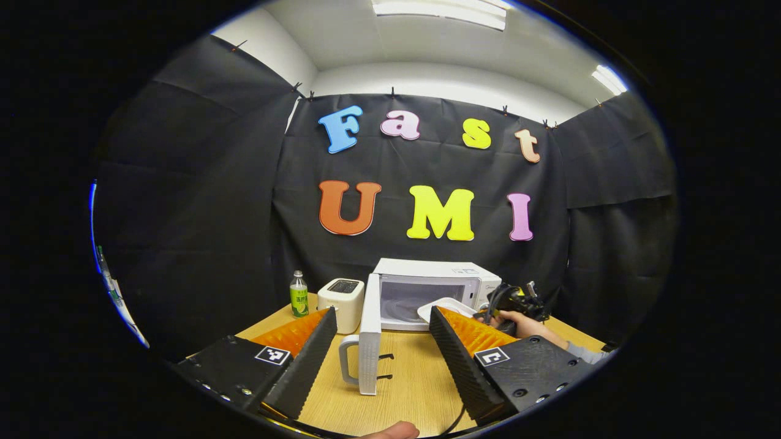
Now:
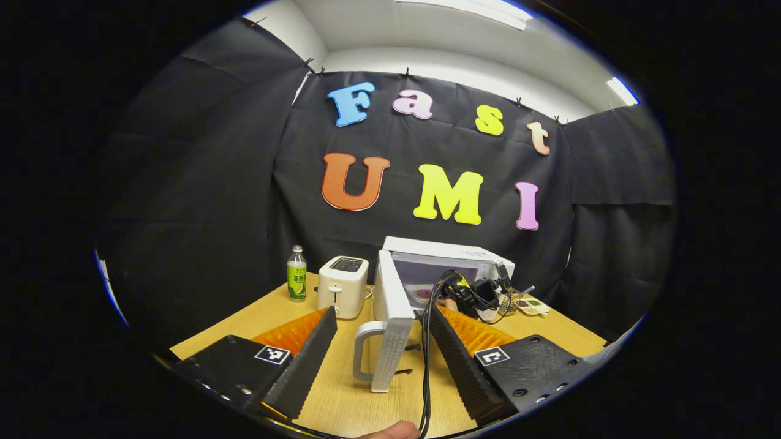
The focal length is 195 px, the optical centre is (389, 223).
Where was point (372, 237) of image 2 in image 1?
[369, 259]
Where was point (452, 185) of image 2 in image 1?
[443, 204]
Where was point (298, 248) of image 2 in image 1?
[298, 273]
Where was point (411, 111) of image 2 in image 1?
[398, 132]
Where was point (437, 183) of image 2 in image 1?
[428, 203]
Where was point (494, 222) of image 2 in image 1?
[487, 236]
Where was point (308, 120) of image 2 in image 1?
[302, 147]
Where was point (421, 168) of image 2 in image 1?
[412, 189]
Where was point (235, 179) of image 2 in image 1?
[237, 208]
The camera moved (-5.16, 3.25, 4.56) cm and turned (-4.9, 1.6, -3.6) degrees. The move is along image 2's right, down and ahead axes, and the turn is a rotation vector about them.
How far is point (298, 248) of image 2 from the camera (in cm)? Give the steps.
Match in image 1: (298, 273)
Lens distortion: too large to triangulate
Estimated depth ~ 51.2 cm
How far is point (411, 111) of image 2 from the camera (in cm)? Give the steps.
Match in image 1: (398, 132)
Lens distortion: too large to triangulate
Estimated depth ~ 85.4 cm
